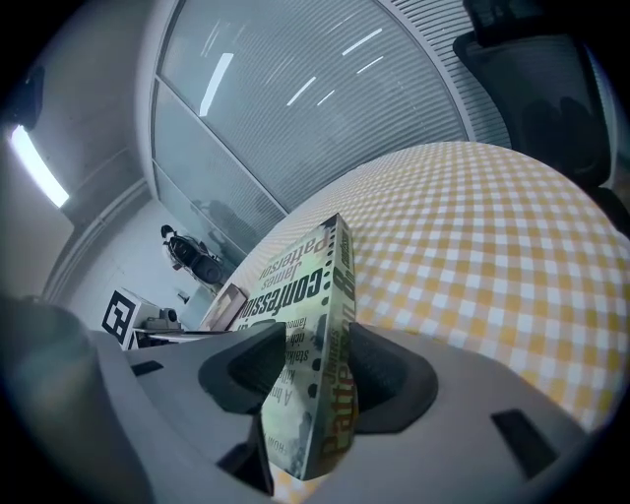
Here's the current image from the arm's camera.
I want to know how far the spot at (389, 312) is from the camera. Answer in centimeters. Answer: 10.8
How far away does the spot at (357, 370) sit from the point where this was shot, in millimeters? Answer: 75
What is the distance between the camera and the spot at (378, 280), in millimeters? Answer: 137
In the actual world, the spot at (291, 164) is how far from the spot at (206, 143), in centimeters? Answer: 71.1
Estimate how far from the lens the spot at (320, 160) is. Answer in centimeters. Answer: 67.1
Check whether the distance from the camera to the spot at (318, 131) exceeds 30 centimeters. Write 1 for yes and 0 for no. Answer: 1
